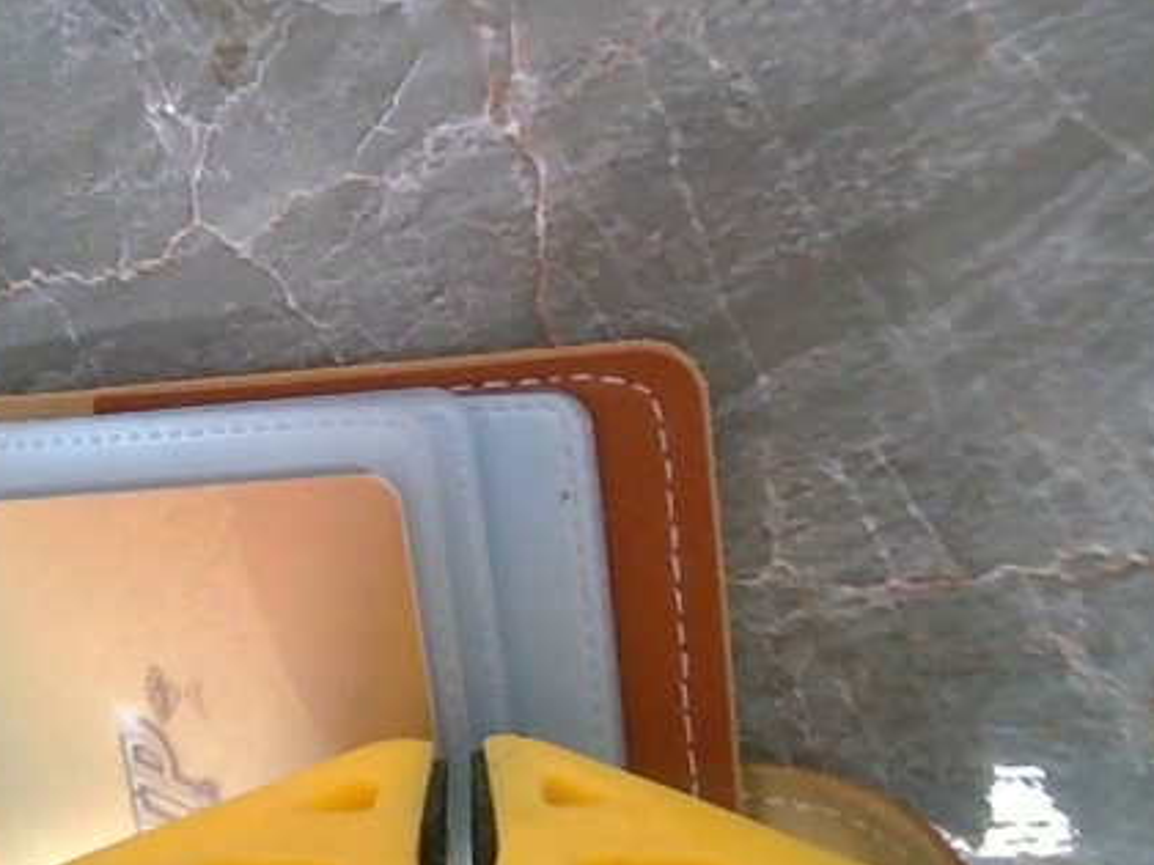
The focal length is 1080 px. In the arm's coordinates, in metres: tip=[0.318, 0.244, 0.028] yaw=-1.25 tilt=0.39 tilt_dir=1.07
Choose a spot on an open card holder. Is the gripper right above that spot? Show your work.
Open card holder: pixel (666, 558)
Going straight down, the gripper lands at: (498, 712)
Gap right in the image ~ 0.016 m
Gap up in the image ~ 0.019 m
Image right, in the arm's axes = (cos(yaw), sin(yaw)) = (cos(-1.25), sin(-1.25)) = (0.315, -0.949)
Image up, in the arm's axes = (-sin(yaw), cos(yaw)) = (0.949, 0.315)
Move = gap right * image right + gap up * image up = 0.016 * (0.315, -0.949) + 0.019 * (0.949, 0.315) = (0.023, -0.009) m
Goal = tip + move = (0.318, 0.244) + (0.023, -0.009) = (0.341, 0.235) m
Distance to move = sqrt(0.023**2 + (-0.009)**2) = 0.025 m
Lined up (within 0.02 m)? 0.025 >= 0.02, so no
